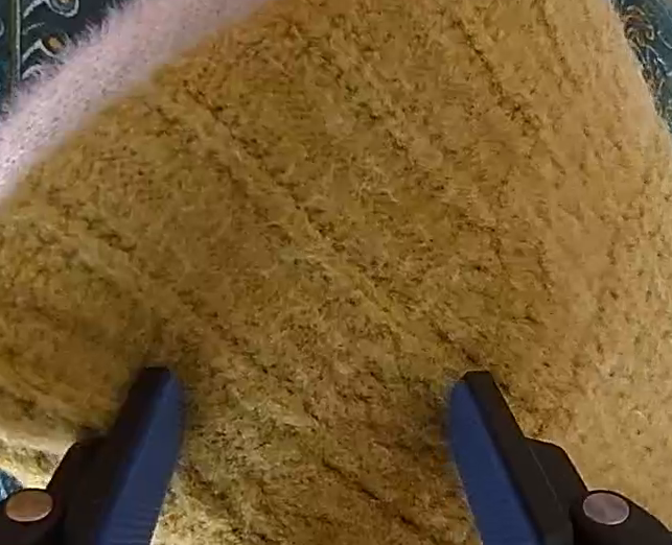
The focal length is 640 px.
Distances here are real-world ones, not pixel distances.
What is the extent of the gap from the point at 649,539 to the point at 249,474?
0.238 ft

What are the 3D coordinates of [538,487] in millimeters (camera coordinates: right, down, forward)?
(29, 31, 86)

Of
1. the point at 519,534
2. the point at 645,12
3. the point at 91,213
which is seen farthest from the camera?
the point at 645,12

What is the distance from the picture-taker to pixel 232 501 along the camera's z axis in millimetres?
115

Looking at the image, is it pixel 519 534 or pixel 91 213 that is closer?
pixel 519 534

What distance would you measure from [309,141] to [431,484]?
7.4cm

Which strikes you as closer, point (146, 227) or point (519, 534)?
point (519, 534)

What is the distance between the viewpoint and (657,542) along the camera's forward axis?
7.0 centimetres

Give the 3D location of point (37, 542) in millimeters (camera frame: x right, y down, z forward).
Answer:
(-36, 34, 68)

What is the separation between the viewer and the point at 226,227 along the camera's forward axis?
11.9 centimetres

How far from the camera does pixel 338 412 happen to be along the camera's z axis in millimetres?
122

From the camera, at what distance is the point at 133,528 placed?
0.270ft

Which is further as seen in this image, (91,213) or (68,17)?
(68,17)

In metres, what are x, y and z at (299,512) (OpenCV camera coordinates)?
(-0.007, 0.046, 0.118)

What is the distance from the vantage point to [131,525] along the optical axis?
0.082 meters

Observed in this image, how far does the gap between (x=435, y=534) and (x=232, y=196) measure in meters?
0.080

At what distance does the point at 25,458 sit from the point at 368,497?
66 millimetres

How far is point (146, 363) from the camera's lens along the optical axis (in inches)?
4.43

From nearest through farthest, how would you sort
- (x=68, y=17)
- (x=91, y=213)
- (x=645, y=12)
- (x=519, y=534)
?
1. (x=519, y=534)
2. (x=91, y=213)
3. (x=68, y=17)
4. (x=645, y=12)

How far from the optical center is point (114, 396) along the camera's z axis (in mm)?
108

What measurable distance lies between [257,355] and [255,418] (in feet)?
0.039

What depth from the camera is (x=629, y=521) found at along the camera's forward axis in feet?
0.246

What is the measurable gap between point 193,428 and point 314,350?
0.089 ft
